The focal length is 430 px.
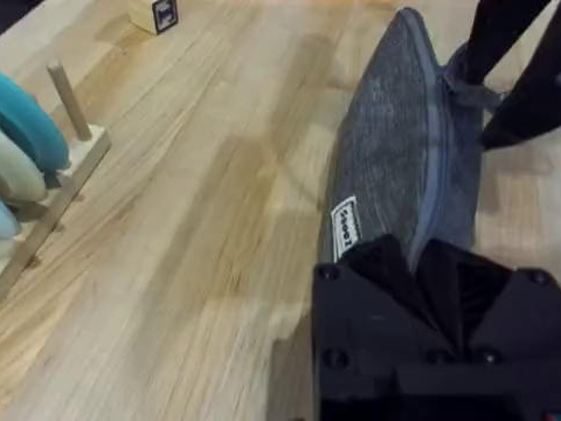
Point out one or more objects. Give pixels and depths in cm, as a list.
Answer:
- small white label [345,229]: 23.3 cm

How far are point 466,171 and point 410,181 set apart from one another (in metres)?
0.04

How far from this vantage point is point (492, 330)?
0.11 meters

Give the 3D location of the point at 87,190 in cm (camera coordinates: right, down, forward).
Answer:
(-12.5, -1.3, 28.4)

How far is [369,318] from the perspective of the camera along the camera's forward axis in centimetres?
11.9

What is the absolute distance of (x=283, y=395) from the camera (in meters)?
0.22

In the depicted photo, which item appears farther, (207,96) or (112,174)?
(207,96)

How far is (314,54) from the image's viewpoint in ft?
1.29

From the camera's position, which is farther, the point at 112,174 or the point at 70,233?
the point at 112,174

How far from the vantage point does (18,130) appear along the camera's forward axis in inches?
8.42

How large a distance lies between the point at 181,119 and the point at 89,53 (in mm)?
111

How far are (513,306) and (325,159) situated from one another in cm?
21.3

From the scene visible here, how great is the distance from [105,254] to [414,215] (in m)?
0.18

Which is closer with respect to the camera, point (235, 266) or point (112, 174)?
point (235, 266)

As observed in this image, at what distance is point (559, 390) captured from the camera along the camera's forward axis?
0.09 meters

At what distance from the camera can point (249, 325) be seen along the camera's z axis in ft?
0.78

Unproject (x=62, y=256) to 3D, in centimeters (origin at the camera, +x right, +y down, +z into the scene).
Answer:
(-12.6, 2.7, 25.4)

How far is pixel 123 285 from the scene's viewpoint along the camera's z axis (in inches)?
9.71
